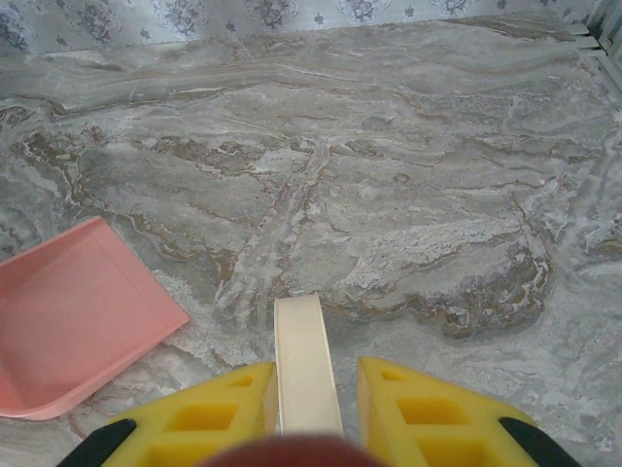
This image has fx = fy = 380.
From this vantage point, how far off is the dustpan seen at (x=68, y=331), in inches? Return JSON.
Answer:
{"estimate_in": 11.6}
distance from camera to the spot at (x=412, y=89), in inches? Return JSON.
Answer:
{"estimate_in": 16.5}
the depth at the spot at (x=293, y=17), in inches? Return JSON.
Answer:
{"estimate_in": 19.1}
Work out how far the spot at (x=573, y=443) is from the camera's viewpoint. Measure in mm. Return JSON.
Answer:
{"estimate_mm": 230}
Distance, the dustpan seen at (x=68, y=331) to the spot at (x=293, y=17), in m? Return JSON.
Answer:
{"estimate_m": 0.438}
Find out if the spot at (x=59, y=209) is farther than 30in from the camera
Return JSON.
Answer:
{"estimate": false}
